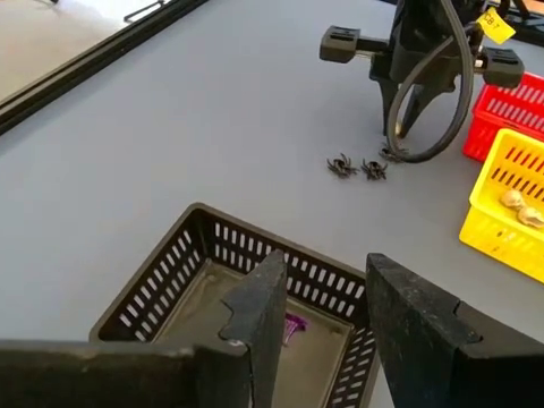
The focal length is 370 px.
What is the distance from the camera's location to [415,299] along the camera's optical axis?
73 millimetres

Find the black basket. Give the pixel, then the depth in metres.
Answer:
(176, 282), 0.268 metres

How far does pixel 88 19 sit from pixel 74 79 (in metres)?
0.23

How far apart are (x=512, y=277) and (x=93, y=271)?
13.59 inches

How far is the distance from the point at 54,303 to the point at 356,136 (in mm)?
320

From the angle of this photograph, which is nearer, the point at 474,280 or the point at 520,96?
the point at 474,280

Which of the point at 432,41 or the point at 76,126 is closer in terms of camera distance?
the point at 432,41

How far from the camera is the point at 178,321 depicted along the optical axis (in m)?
0.27

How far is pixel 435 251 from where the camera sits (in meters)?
0.32

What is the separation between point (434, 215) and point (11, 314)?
0.35 meters

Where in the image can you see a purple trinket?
(292,326)

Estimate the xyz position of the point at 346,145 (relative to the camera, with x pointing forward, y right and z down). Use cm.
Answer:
(39.1, 7.9, -6.2)

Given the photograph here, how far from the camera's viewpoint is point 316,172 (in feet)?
1.20

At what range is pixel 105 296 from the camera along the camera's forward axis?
0.28m

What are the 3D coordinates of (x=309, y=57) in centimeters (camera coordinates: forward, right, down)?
(49.1, 5.1, -19.6)

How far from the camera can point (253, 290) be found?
7.9 cm

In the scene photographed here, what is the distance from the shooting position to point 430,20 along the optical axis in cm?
29.2

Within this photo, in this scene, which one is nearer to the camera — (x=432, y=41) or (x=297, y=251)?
(x=297, y=251)

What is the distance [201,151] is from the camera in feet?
1.23
